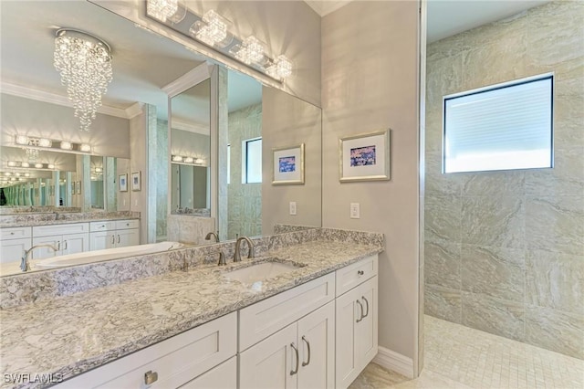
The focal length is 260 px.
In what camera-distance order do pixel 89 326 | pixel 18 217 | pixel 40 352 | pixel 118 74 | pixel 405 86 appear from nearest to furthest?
pixel 40 352 → pixel 89 326 → pixel 18 217 → pixel 118 74 → pixel 405 86

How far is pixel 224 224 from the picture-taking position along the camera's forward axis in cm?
174

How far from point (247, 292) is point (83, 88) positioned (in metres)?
1.12

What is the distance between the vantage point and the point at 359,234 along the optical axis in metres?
2.11

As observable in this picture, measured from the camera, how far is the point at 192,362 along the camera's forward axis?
86 centimetres

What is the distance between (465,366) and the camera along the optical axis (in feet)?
6.57

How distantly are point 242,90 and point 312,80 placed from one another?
2.43 feet

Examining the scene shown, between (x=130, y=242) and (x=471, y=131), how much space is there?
3071 millimetres

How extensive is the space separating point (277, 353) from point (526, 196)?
8.14 feet

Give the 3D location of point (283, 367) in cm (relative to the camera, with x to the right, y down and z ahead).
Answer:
(-4, 77, 118)

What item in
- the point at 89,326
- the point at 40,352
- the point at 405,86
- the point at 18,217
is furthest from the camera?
the point at 405,86

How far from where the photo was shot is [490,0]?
222cm

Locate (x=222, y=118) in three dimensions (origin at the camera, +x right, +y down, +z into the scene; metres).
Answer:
(-0.46, -0.50, 1.75)

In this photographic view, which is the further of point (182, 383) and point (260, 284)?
point (260, 284)

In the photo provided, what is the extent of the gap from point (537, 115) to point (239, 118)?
257 centimetres

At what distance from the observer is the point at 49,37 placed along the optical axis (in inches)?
41.9

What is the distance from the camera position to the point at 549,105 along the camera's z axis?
2.26 meters

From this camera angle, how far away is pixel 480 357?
2.12 meters

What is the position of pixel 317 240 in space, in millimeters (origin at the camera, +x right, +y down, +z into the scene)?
(216, 398, 2281)

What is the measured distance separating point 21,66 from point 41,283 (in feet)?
2.69

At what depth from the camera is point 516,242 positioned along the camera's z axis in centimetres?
235

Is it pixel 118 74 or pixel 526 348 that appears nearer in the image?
pixel 118 74

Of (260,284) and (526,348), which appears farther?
(526,348)
